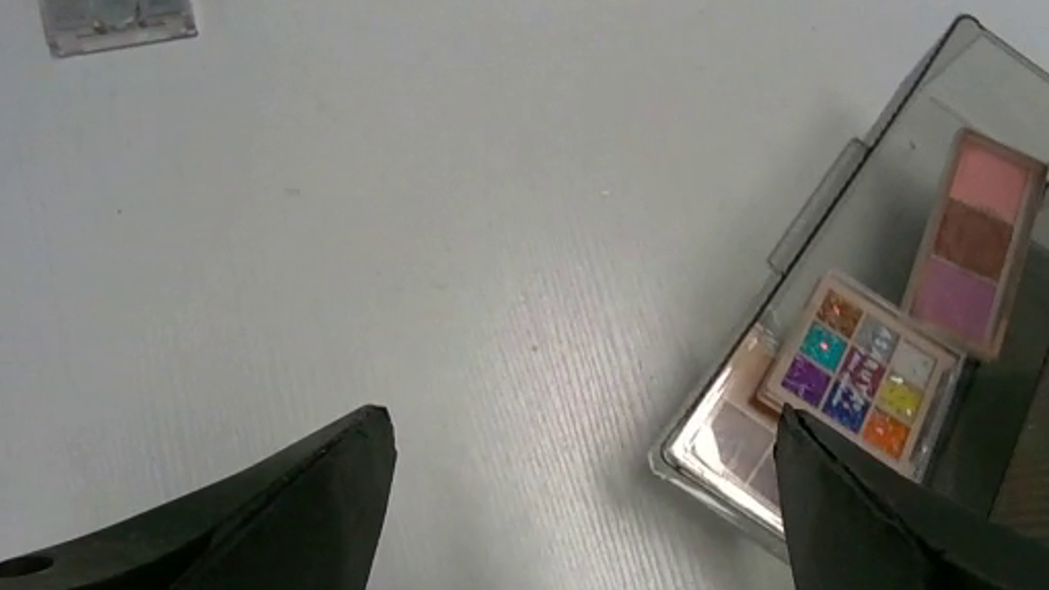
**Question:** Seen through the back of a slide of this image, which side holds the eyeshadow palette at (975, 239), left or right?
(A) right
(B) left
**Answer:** (B) left

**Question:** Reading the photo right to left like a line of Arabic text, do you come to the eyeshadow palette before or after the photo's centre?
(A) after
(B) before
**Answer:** (B) before

